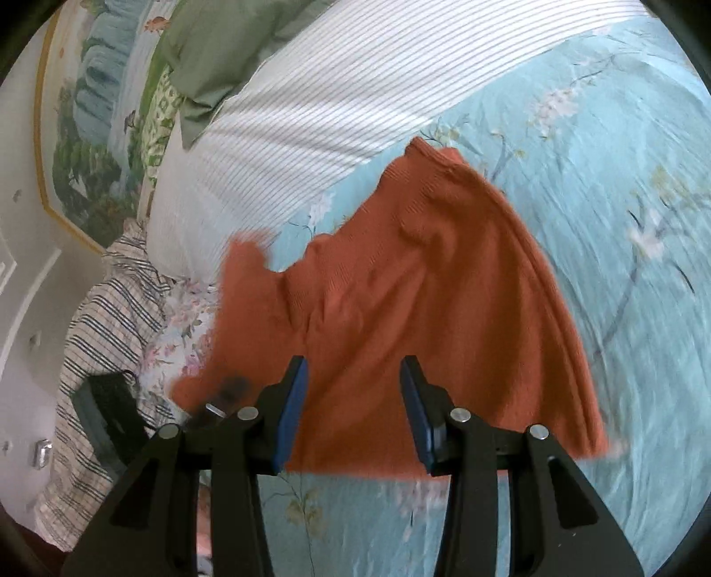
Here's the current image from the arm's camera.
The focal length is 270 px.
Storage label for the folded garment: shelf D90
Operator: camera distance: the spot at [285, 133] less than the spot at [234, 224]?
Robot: Yes
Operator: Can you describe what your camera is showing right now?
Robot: My two dark gripper fingers are in front of an orange garment lying on a light blue floral bed cover, with pillows and a framed picture beyond, and another dark gripper-like device is at the left.
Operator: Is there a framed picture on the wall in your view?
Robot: Yes, part of a framed picture hangs on the wall at the upper left.
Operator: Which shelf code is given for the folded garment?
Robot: Shelf D90
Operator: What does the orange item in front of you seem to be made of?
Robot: Soft knitted fabric
